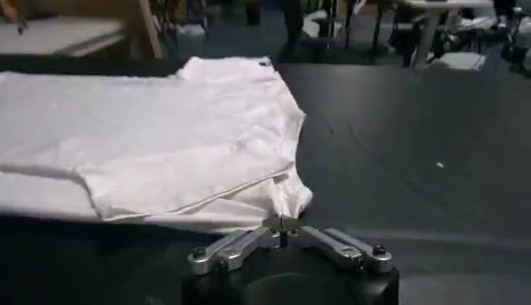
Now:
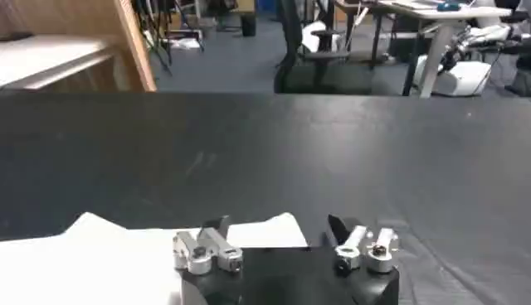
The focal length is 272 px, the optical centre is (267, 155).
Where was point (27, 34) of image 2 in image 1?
[51, 14]
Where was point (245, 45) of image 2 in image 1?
[249, 33]
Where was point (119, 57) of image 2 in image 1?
[135, 37]
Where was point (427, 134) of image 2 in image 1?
[381, 89]
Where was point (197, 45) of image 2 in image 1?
[202, 32]
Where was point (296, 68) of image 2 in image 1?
[296, 54]
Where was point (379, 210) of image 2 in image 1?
[333, 128]
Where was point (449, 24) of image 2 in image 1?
[436, 14]
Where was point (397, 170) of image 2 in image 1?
[352, 108]
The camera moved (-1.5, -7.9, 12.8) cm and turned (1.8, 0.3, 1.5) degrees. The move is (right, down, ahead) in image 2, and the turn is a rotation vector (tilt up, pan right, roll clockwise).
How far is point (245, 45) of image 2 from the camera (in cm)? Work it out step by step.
Same point in image 1: (249, 33)
Lens distortion: small
With the camera's turn undone = (249, 33) rotated by (-1.8, -0.3, -1.5) degrees = (245, 44)
Parallax in y = 44 − 45 = -1 px, too small to triangulate
Depth by eye ≈ 438.5 cm
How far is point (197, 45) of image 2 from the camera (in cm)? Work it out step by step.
Same point in image 1: (202, 32)
Lens distortion: small
With the camera's turn undone = (202, 32) rotated by (-1.8, -0.3, -1.5) degrees = (198, 44)
Parallax in x = 198 − 197 = 1 px, too small to triangulate
Depth by eye ≈ 423.0 cm
